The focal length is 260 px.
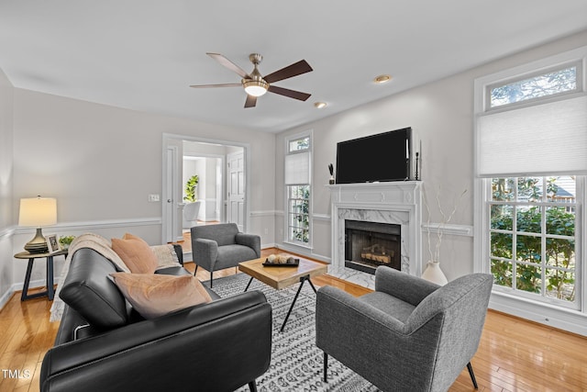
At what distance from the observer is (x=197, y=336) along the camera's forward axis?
1.24 metres

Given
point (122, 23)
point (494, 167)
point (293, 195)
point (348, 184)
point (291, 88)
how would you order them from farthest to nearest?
point (293, 195)
point (348, 184)
point (291, 88)
point (494, 167)
point (122, 23)

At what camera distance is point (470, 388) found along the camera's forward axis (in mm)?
1721

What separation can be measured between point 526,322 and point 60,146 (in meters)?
5.88

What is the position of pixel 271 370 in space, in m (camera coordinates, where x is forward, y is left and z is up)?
(1.88, 0.15, -1.24)

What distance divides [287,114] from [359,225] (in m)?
2.20

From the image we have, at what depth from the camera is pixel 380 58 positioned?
267 cm

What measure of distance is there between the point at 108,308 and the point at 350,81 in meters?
3.16

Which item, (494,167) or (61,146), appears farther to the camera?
(61,146)

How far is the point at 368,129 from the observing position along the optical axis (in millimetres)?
3973

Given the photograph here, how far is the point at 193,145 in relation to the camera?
7.42m

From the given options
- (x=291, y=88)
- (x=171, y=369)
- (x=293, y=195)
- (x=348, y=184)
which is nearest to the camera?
(x=171, y=369)

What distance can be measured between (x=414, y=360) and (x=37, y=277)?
4.55 m

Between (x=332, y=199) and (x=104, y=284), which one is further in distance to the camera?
(x=332, y=199)

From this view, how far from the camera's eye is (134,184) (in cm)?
426

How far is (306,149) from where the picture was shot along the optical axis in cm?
507

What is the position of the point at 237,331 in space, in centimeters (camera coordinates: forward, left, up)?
(137, 29, -70)

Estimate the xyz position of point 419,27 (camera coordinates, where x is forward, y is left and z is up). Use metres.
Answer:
(2.17, -1.03, 1.38)

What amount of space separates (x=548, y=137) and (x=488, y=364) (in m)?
2.03

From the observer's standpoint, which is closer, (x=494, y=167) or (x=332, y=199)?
(x=494, y=167)

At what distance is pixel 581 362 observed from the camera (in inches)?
77.6

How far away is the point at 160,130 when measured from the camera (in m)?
4.49

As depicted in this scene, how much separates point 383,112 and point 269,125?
2308 mm
